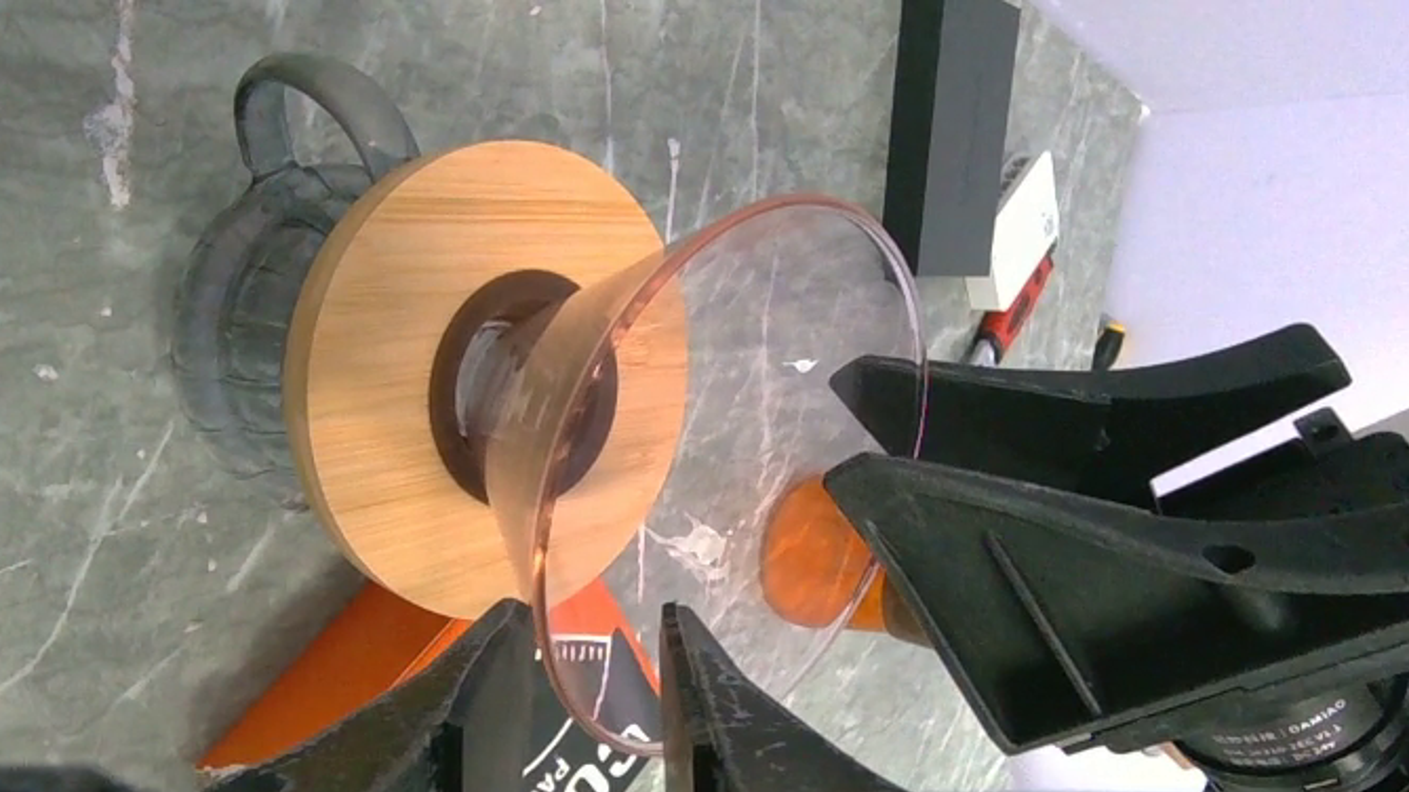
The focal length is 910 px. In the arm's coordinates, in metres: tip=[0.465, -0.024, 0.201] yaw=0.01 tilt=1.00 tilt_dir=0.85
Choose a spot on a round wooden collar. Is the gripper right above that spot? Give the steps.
Round wooden collar: at (394, 380)
Where the gripper would land: (349, 535)
Error right in the image ~ 0.012 m
Error up in the image ~ 0.034 m
Image right, in the arm's axes = (cos(yaw), sin(yaw)) = (cos(0.01), sin(0.01)) = (1.000, 0.010)
Image up, in the arm's axes = (-sin(yaw), cos(yaw)) = (-0.010, 1.000)
Move = error right * image right + error up * image up = 0.012 * (1.000, 0.010) + 0.034 * (-0.010, 1.000) = (0.012, 0.034) m
Goal = tip + move = (0.465, -0.024) + (0.012, 0.034) = (0.477, 0.010) m
Distance to move = sqrt(0.012**2 + 0.034**2) = 0.036 m
Lined up (within 0.02 m)? 0.036 >= 0.02, so no
